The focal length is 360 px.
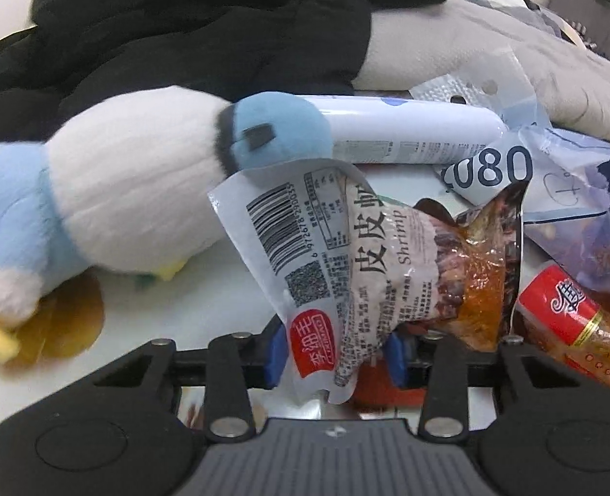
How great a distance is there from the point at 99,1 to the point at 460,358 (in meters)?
0.409

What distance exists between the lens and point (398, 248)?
4.72 inches

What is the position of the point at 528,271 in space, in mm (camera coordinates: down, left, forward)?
(19, -169, 239)

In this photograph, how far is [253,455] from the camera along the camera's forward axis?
5.5cm

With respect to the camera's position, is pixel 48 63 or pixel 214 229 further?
pixel 48 63

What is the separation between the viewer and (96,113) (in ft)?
0.495

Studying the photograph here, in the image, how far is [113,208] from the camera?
0.147 m

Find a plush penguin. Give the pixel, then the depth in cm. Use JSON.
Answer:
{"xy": [110, 202], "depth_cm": 14.6}

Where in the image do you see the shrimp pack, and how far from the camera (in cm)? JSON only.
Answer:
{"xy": [363, 265], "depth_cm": 11.8}

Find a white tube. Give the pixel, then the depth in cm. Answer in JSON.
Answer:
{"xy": [411, 124], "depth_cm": 26.9}

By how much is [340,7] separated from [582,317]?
0.400m

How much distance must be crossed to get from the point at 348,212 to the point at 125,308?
157mm

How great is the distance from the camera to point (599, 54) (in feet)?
3.825

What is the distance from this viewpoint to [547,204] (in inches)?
8.80

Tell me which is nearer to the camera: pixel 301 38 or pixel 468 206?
pixel 468 206

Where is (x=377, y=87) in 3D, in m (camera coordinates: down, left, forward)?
(-0.179, -0.078, 0.371)

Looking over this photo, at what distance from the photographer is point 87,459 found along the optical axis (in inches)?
1.87

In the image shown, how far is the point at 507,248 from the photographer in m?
0.148

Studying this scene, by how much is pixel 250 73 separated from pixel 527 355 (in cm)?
31.5

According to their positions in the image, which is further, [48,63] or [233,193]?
[48,63]
